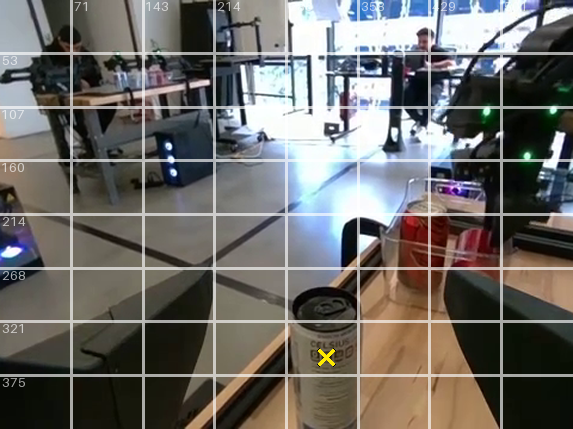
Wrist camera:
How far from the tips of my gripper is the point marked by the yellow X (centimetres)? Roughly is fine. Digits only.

20

